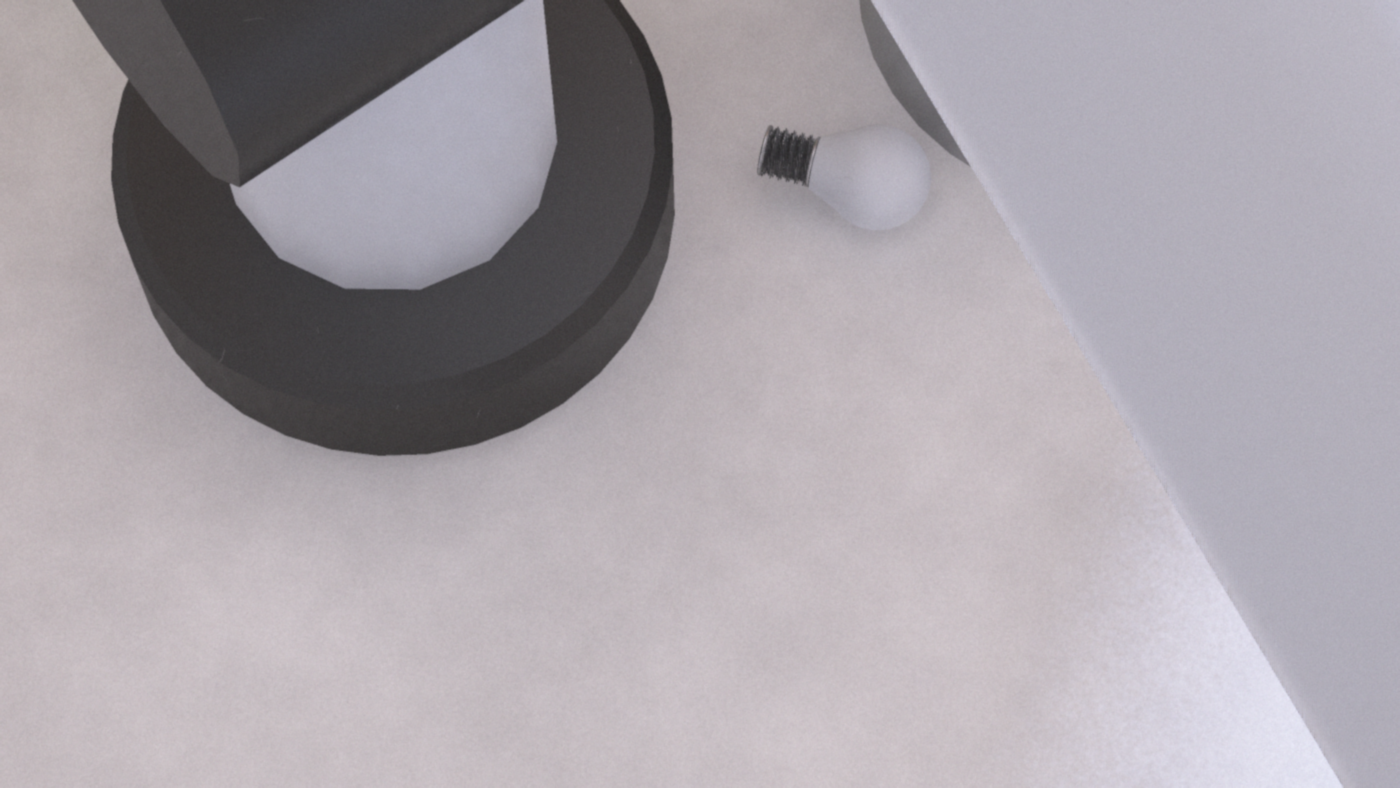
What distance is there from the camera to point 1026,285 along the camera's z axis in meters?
0.753

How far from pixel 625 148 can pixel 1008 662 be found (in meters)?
0.137

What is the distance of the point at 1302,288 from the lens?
24.0 cm

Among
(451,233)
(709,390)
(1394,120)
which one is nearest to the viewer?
(1394,120)

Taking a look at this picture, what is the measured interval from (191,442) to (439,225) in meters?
0.087

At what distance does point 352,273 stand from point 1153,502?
0.179 meters

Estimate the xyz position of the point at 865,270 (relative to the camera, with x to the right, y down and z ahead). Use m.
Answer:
(0.037, -0.027, 0.755)

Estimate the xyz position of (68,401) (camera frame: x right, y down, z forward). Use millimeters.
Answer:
(-138, 2, 744)

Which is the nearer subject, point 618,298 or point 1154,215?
point 1154,215

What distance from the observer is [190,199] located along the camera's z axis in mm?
724

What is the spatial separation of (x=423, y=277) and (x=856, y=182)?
9.9 cm

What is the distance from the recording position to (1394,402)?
0.238m

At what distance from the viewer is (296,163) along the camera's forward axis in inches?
26.15

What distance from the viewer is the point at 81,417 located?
743mm

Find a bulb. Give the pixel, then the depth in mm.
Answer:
[854, 171], 740 mm

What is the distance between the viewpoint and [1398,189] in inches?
9.20

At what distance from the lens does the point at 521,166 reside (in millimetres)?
698

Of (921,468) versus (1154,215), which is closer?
(1154,215)
